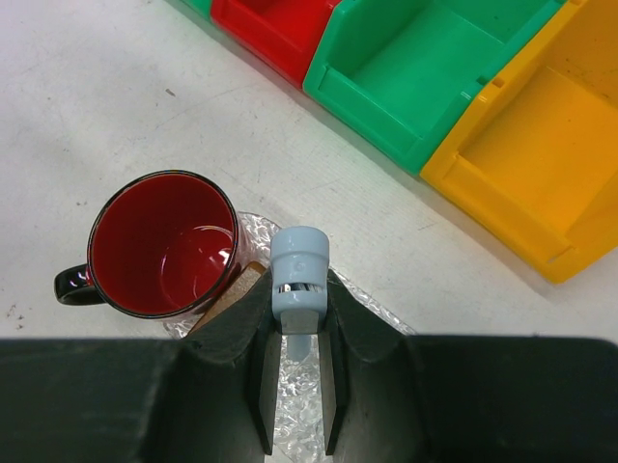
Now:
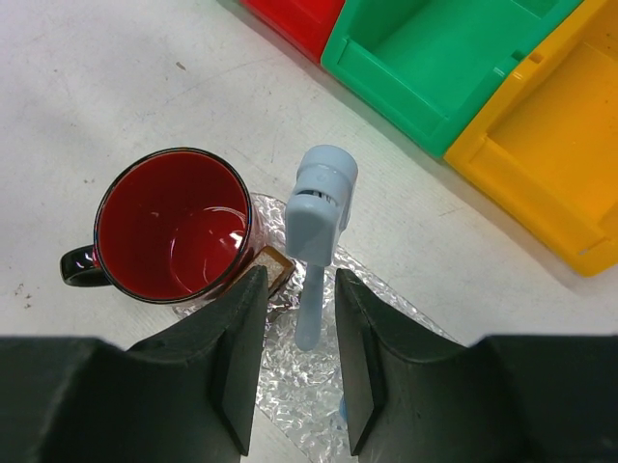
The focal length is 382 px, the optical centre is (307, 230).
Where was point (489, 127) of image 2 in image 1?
[459, 146]
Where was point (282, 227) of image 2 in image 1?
[268, 243]
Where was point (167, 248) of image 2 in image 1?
[158, 266]
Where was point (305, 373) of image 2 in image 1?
[293, 385]
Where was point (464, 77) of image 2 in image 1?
[438, 99]
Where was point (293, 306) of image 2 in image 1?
hidden
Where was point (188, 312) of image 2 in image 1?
[179, 328]
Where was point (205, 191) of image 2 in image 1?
[194, 211]
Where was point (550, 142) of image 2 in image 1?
[520, 158]
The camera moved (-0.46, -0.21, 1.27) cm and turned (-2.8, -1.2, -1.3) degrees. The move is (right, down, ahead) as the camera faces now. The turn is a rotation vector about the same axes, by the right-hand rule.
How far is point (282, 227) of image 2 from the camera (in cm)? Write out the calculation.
Same point in image 1: (268, 243)
Lens distortion: small
Corrected for the turn = (268, 243) rotated by (2.8, 1.2, 1.3) degrees = (276, 224)
Disparity in x = 276 − 282 = -6 px, too small to triangulate
Depth by eye ≈ 28.7 cm
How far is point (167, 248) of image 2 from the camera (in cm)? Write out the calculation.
Same point in image 1: (158, 266)
Lens distortion: small
Corrected for the turn = (158, 266) rotated by (2.8, 1.2, 1.3) degrees = (167, 244)
Disparity in y = 244 − 248 = -4 px, too small to triangulate
Depth by eye ≈ 27.2 cm
